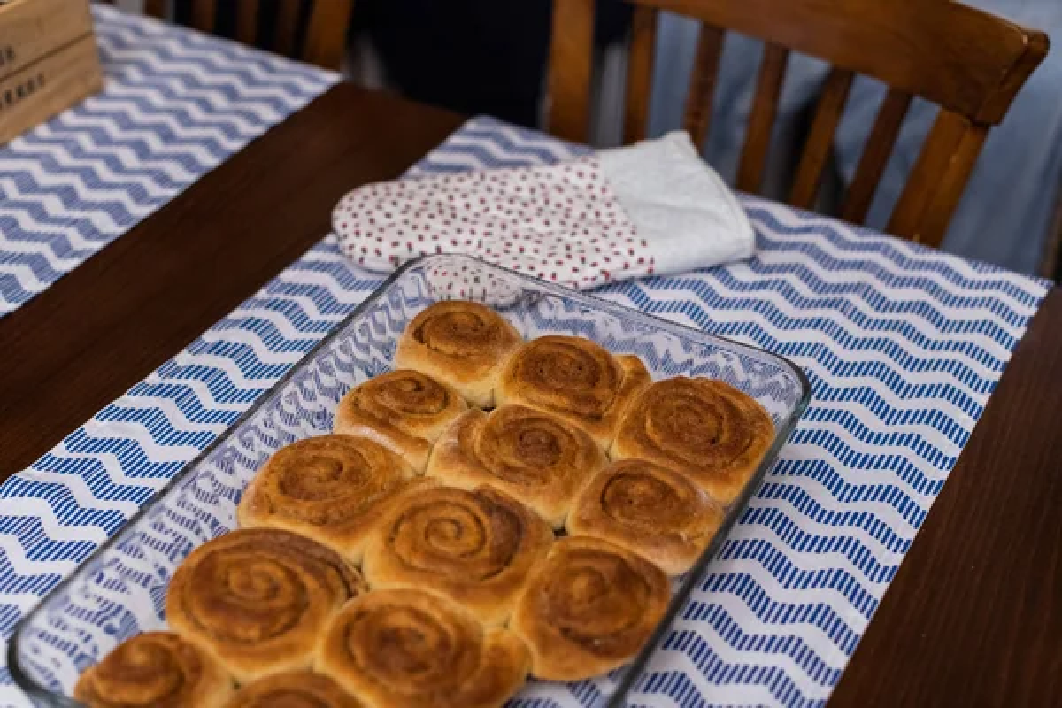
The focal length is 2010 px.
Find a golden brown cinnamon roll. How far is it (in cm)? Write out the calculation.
Pixel: (259, 599)
Endpoints: (167, 613), (363, 583)
Size in the image = √((363 − 167)² + (613 − 583)²) = 198 px
Actual size ≈ 9.6 cm
Distance from the camera = focal length × actual size / size in the image = 2010 × 9.6 / 198 = 97.5 cm
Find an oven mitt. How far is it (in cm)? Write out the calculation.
Pixel: (556, 216)
Endpoints: (333, 223), (744, 213)
Size in the image = √((744 − 333)² + (223 − 213)²) = 411 px
Actual size ≈ 26.4 cm
Distance from the camera = focal length × actual size / size in the image = 2010 × 26.4 / 411 = 129.1 cm
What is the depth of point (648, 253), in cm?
126.6
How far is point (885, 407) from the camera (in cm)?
118.7
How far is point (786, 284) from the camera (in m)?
1.280
